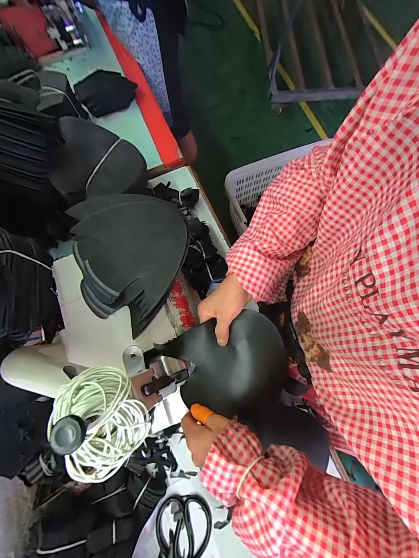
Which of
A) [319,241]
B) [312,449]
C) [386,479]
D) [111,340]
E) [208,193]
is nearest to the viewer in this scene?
[386,479]

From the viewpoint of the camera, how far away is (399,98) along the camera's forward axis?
200mm

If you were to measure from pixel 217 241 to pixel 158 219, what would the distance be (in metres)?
0.210

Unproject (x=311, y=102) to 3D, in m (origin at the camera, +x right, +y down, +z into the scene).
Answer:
(0.701, -1.212, 1.595)

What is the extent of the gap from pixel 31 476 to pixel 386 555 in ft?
1.804

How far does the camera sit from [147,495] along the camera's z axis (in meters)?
0.430

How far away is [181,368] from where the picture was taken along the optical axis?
0.378 m

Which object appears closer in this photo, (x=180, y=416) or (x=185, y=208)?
(x=180, y=416)

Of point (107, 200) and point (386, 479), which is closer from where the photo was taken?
point (386, 479)

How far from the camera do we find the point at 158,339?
1.273 feet

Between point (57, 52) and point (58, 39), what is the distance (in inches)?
1.61

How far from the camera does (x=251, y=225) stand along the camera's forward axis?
1.291ft

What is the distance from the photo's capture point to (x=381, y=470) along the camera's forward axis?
8.62 inches

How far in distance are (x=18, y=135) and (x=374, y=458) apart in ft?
2.191

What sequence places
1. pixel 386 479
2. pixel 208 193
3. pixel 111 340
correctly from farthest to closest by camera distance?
1. pixel 208 193
2. pixel 111 340
3. pixel 386 479

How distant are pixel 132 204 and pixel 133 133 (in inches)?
17.59

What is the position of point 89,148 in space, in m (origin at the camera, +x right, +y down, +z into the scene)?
(-0.247, -0.269, 0.479)

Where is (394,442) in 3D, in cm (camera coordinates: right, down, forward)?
(18.0, 16.0, 22.6)

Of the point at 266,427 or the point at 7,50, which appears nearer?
the point at 266,427

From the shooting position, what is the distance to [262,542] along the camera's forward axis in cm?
21.7

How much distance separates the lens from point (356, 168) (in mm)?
244

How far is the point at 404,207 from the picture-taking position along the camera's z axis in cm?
18.8

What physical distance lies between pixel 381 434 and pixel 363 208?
242 millimetres
